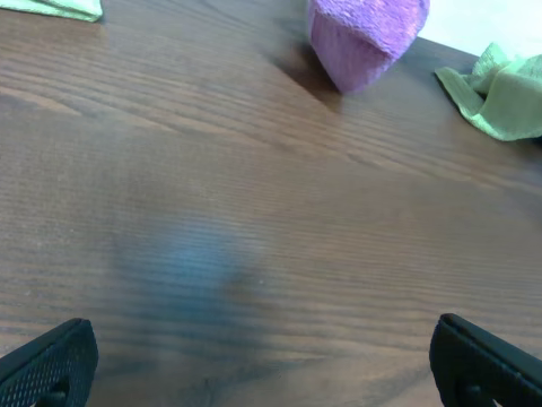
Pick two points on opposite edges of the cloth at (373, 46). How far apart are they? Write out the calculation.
Physical span ≈ 10.1 cm
Edge pixels: (312, 46), (409, 46)
Apparent span = 409 − 312 = 97 px
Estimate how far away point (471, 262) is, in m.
0.332
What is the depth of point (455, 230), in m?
0.352
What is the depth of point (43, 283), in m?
0.205
